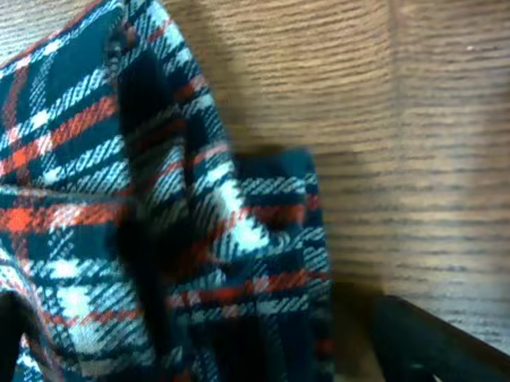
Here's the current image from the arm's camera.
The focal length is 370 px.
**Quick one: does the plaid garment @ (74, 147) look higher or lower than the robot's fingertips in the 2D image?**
higher

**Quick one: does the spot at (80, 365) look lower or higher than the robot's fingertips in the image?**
lower

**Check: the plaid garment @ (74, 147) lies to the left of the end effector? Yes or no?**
yes

